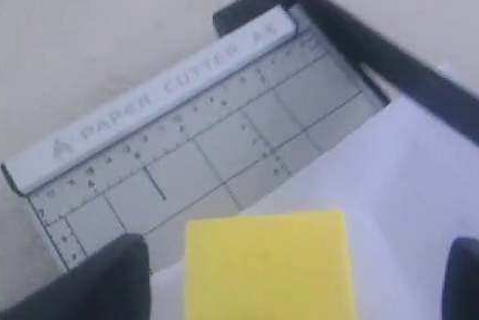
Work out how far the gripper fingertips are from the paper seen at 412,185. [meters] I'd put it at 0.159 m.
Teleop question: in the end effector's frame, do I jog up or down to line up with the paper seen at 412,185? Shift down.
